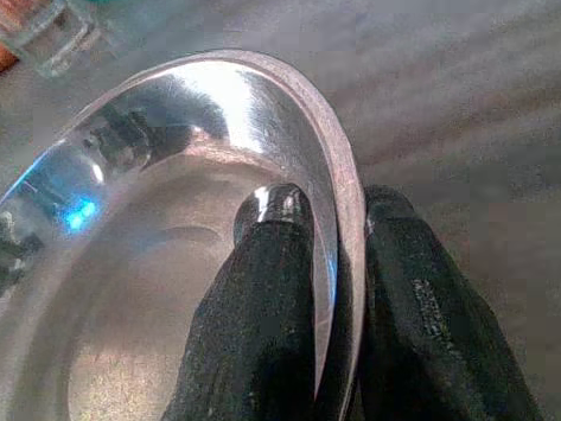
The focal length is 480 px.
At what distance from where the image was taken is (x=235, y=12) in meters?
0.231

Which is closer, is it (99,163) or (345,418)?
(345,418)

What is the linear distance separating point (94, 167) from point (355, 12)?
0.380 ft

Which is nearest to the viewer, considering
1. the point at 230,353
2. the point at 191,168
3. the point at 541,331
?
the point at 230,353

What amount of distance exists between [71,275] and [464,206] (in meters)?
0.148

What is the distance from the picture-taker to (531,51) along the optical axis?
0.119 meters

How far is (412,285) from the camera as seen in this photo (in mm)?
69

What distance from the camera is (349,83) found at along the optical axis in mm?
148

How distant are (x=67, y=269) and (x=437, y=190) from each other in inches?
5.65

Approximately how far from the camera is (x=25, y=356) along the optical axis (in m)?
0.175

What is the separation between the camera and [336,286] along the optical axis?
78 millimetres

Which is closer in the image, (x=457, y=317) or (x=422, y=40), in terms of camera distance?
(x=457, y=317)

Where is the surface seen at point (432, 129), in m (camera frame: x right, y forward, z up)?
(0.039, 0.123, 0.021)

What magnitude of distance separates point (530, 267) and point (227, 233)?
0.305 ft

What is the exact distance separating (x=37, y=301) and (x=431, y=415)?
16.5 cm

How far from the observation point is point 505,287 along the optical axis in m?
0.089

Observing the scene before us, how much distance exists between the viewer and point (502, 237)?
0.097 metres

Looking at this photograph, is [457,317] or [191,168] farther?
[191,168]

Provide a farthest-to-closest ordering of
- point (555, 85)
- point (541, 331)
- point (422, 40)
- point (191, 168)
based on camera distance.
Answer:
point (191, 168), point (422, 40), point (555, 85), point (541, 331)

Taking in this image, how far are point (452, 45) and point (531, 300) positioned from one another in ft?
0.268

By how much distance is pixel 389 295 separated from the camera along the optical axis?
0.221 feet

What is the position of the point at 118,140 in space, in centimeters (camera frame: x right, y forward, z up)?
(-6.1, 18.0, 2.7)

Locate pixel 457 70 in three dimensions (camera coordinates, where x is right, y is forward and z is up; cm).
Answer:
(4.9, 13.0, 3.9)
